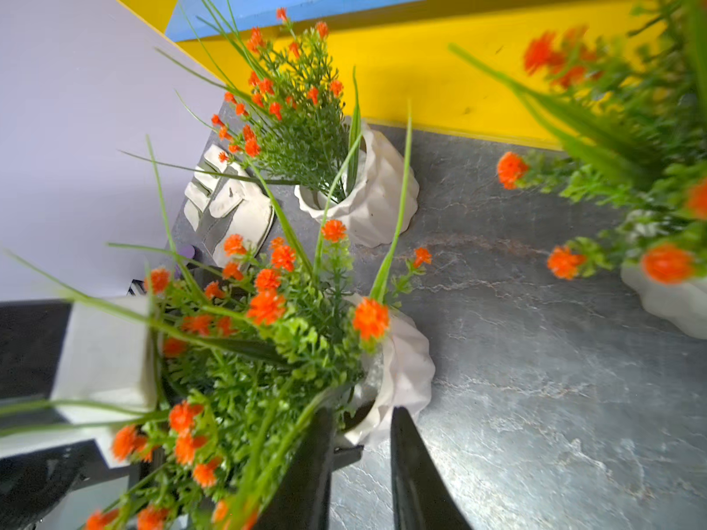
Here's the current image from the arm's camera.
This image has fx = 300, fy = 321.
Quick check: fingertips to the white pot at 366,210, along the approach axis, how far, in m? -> I'd say 0.160 m.
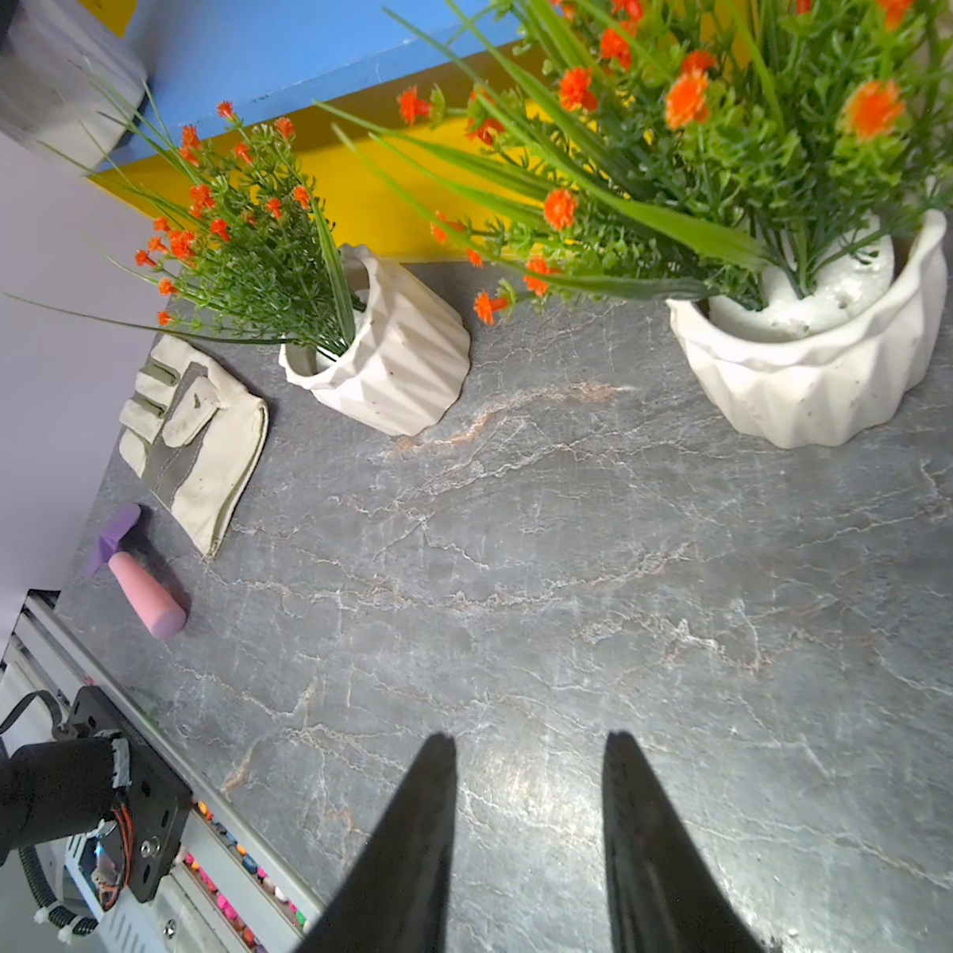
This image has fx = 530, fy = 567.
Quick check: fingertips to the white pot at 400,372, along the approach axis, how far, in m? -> I'd say 0.226 m.
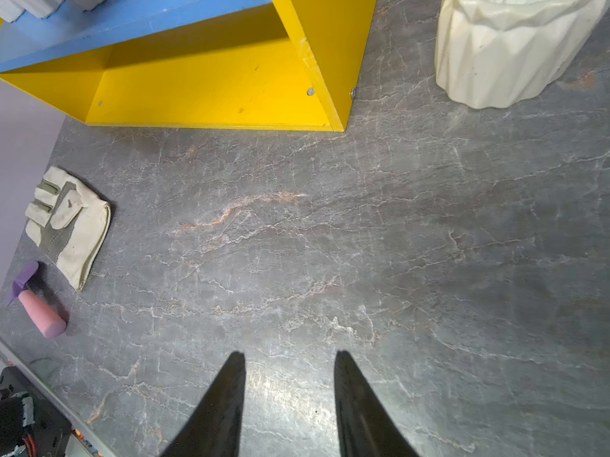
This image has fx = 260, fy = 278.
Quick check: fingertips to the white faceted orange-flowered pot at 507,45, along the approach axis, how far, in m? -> I'd say 0.123 m.
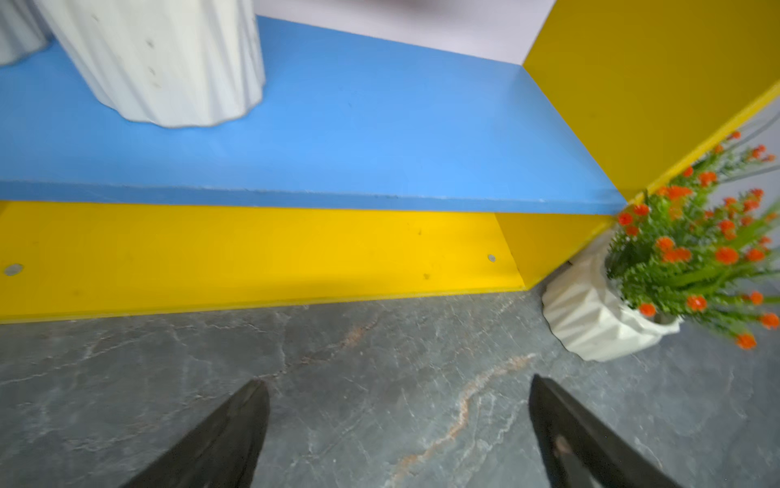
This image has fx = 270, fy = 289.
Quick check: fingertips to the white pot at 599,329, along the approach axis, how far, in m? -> I'd say 0.131 m.
